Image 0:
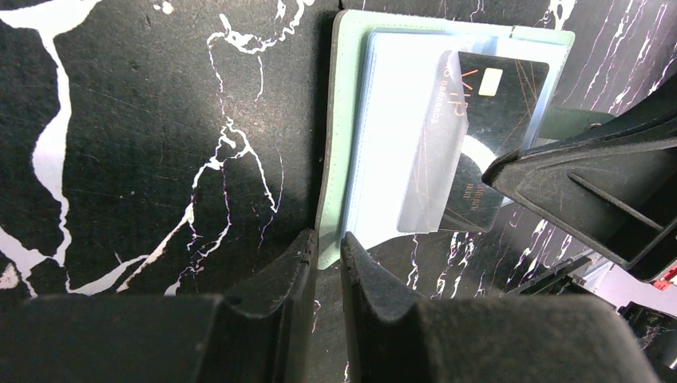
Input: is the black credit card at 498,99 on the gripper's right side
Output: yes
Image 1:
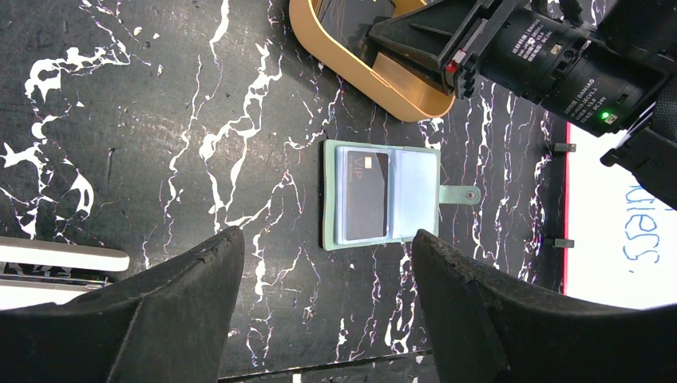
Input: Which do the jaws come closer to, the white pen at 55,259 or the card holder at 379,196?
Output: the white pen
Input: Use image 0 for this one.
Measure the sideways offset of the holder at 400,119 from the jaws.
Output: right 2.9 centimetres
